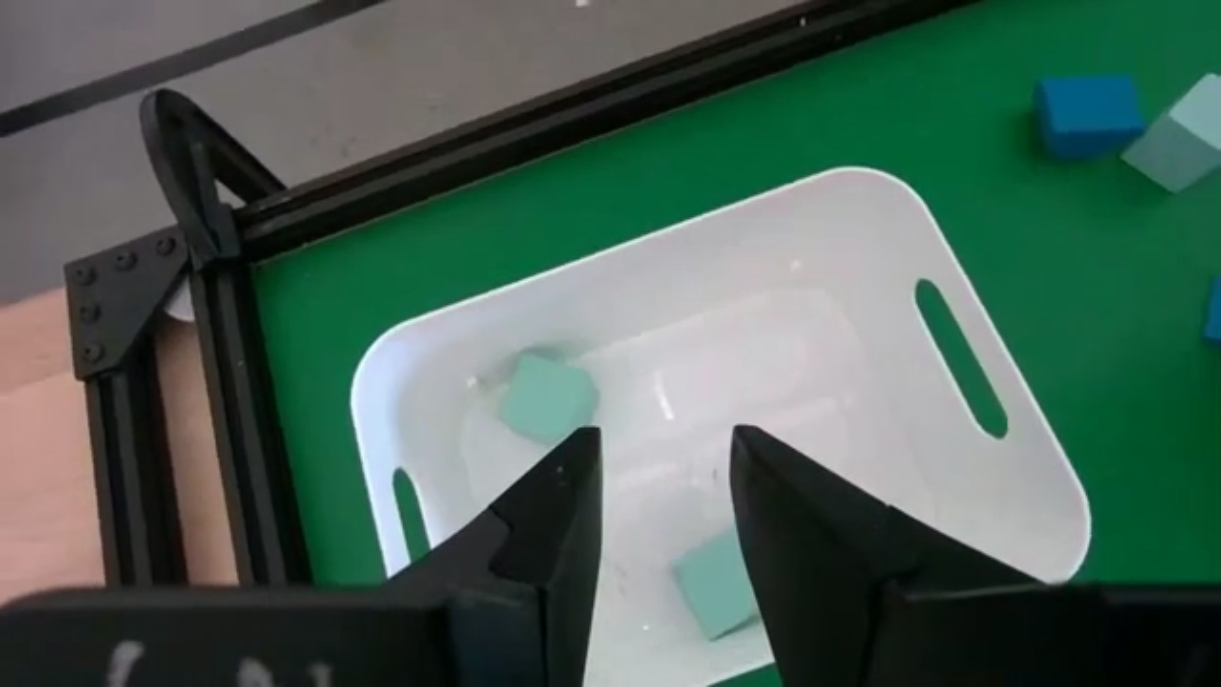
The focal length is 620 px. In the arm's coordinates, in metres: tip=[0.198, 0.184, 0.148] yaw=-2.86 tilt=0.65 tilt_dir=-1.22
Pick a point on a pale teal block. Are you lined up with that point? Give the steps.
Pale teal block: at (1176, 151)
Where the gripper would land if lowered vertically: (663, 505)
Gap right in the image ≈ 0.224 m
Gap up in the image ≈ 0.143 m
Image right, in the arm's axes = (cos(yaw), sin(yaw)) = (cos(-2.86), sin(-2.86)) = (-0.961, -0.278)
Image up, in the arm's axes = (-sin(yaw), cos(yaw)) = (0.278, -0.961)
Move = gap right × image right + gap up × image up = 0.224 × (-0.961, -0.278) + 0.143 × (0.278, -0.961) = (-0.176, -0.200) m
Target = tip + move = (0.198, 0.184) + (-0.176, -0.200) = (0.022, -0.016) m
Distance to move = √((-0.176)² + (-0.200)²) = 0.266 m
Lined up (within 0.02 m)? 0.266 ≥ 0.02, so no
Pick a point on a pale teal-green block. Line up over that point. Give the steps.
Pale teal-green block: at (710, 571)
Where the gripper would land if lowered vertically: (663, 505)
Gap right in the image ≈ 0.017 m
Gap up in the image ≈ -0.026 m
Image right, in the arm's axes = (cos(yaw), sin(yaw)) = (cos(-2.86), sin(-2.86)) = (-0.961, -0.278)
Image up, in the arm's axes = (-sin(yaw), cos(yaw)) = (0.278, -0.961)
Move = gap right × image right + gap up × image up = 0.017 × (-0.961, -0.278) + (-0.026) × (0.278, -0.961) = (-0.024, 0.020) m
Target = tip + move = (0.198, 0.184) + (-0.024, 0.020) = (0.174, 0.204) m
Distance to move = √((-0.024)² + 0.020²) = 0.031 m
Lined up before moving (within 0.02 m)? 0.031 ≥ 0.02, so no
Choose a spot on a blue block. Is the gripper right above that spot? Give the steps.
Blue block: at (1092, 123)
Where the gripper would land if lowered vertically: (663, 505)
Gap right in the image ≈ 0.192 m
Gap up in the image ≈ 0.159 m
Image right, in the arm's axes = (cos(yaw), sin(yaw)) = (cos(-2.86), sin(-2.86)) = (-0.961, -0.278)
Image up, in the arm's axes = (-sin(yaw), cos(yaw)) = (0.278, -0.961)
Move = gap right × image right + gap up × image up = 0.192 × (-0.961, -0.278) + 0.159 × (0.278, -0.961) = (-0.140, -0.206) m
Target = tip + move = (0.198, 0.184) + (-0.140, -0.206) = (0.058, -0.022) m
Distance to move = √((-0.140)² + (-0.206)²) = 0.249 m
Lined up (within 0.02 m)? 0.249 ≥ 0.02, so no
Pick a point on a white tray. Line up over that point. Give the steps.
White tray: at (735, 321)
Where the gripper would land if lowered vertically: (663, 505)
Gap right in the image ≈ 0.035 m
Gap up in the image ≈ 0.081 m
Image right, in the arm's axes = (cos(yaw), sin(yaw)) = (cos(-2.86), sin(-2.86)) = (-0.961, -0.278)
Image up, in the arm's axes = (-sin(yaw), cos(yaw)) = (0.278, -0.961)
Move = gap right × image right + gap up × image up = 0.035 × (-0.961, -0.278) + 0.081 × (0.278, -0.961) = (-0.011, -0.088) m
Target = tip + move = (0.198, 0.184) + (-0.011, -0.088) = (0.187, 0.096) m
Distance to move = √((-0.011)² + (-0.088)²) = 0.089 m
Lined up before moving (within 0.02 m)? 0.089 ≥ 0.02, so no
